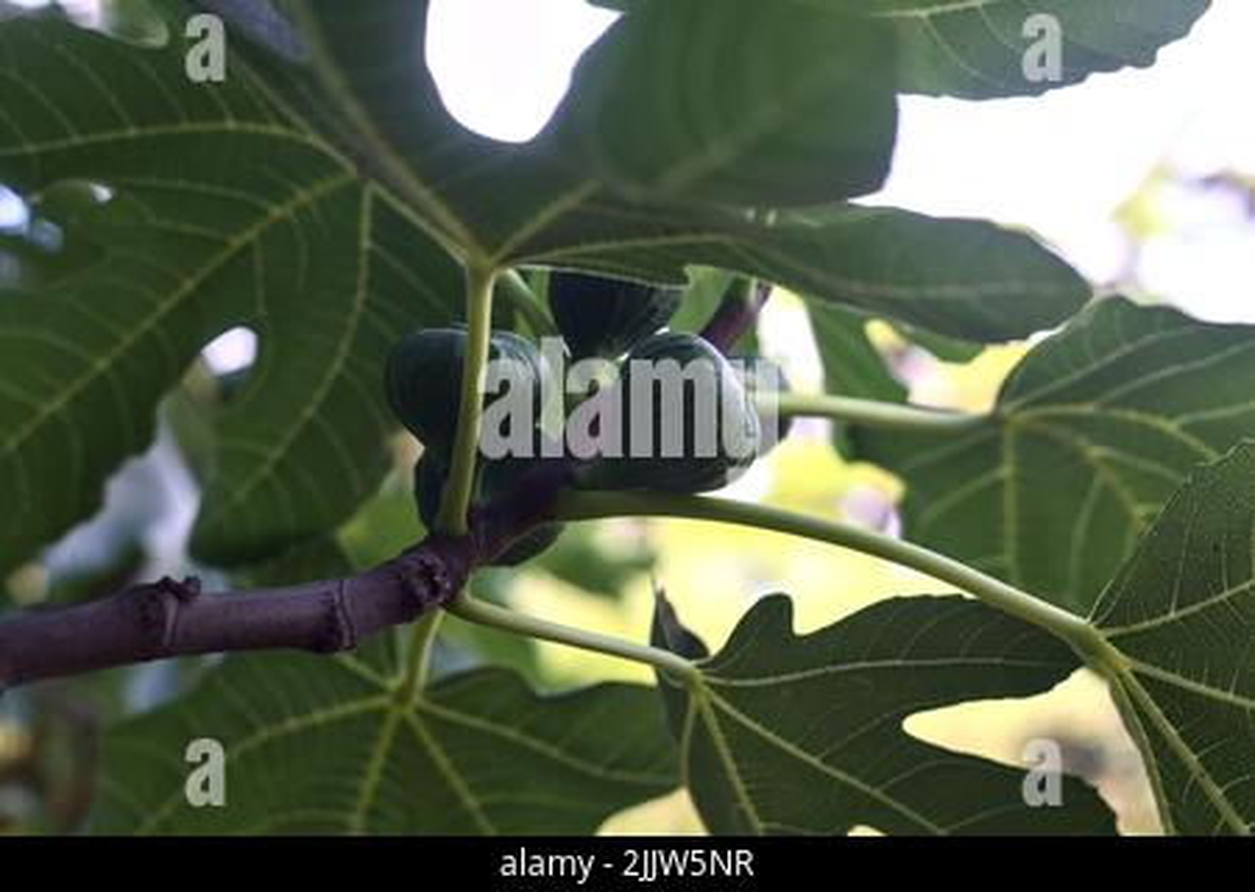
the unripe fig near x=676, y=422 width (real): 36 millimeters
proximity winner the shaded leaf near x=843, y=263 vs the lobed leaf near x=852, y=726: The shaded leaf
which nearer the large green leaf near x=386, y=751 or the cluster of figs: The cluster of figs
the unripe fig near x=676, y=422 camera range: 599 millimeters
